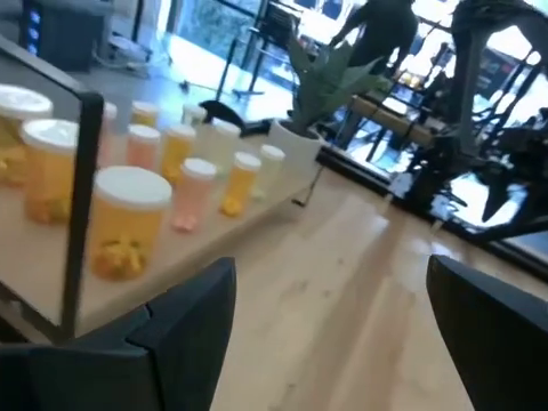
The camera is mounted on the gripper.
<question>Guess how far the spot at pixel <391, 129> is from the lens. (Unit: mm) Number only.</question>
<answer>1553</answer>
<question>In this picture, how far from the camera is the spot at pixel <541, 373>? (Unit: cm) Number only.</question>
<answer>6.0</answer>
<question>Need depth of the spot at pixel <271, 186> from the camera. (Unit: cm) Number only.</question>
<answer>47.9</answer>
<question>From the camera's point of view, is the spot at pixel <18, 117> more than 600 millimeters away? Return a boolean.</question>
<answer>False</answer>
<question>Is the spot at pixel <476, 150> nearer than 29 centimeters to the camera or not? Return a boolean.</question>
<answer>False</answer>
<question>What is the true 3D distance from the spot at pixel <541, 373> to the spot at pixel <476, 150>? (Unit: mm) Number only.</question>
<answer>681</answer>
